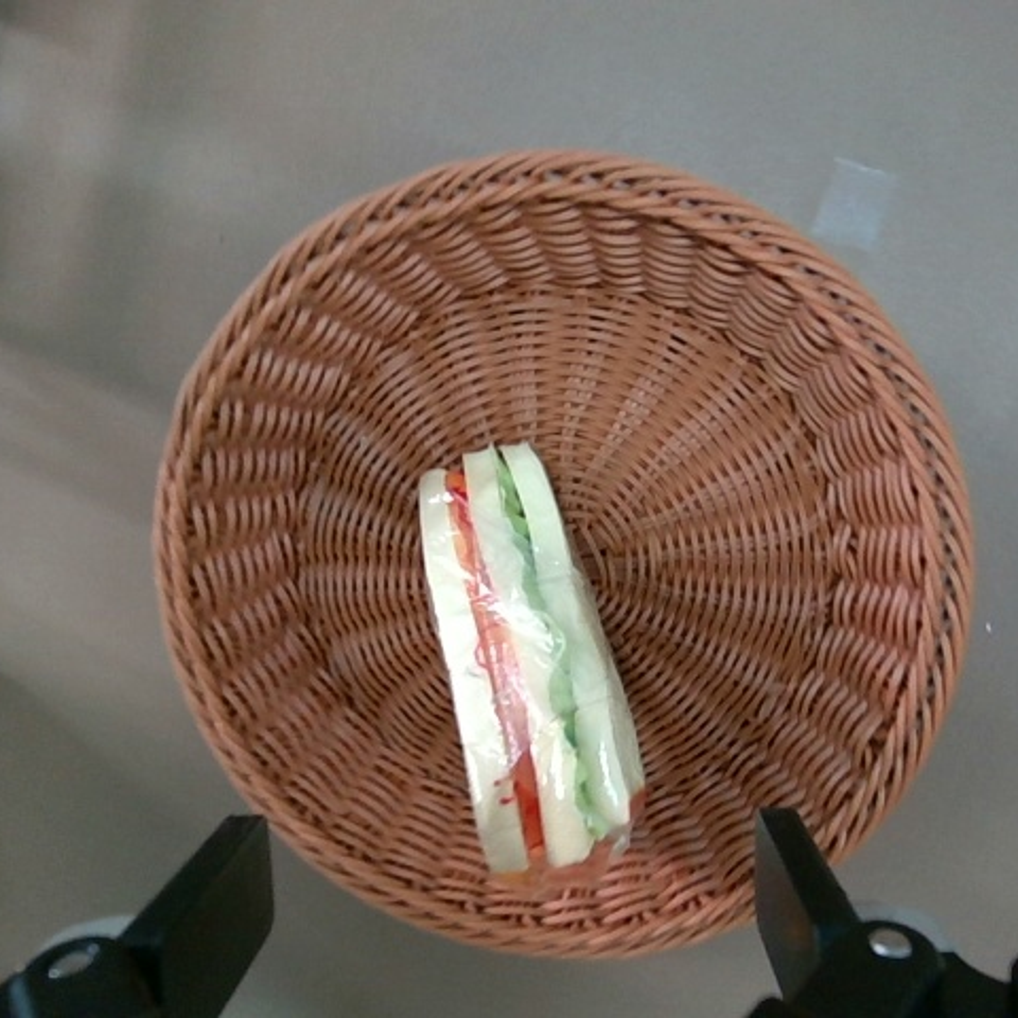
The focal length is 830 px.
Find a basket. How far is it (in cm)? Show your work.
Location: (815, 382)
Opposite edges: (230, 772), (891, 331)
Apparent size = sqrt((891 - 230)**2 + (772 - 331)**2) = 795 px
Real size ~ 29.0 cm
Depth = focal length * real size / apparent size = 830 * 29.0 / 795 = 30.3 cm
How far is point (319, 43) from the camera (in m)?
0.322
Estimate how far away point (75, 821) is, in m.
0.394
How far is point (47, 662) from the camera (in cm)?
38.1
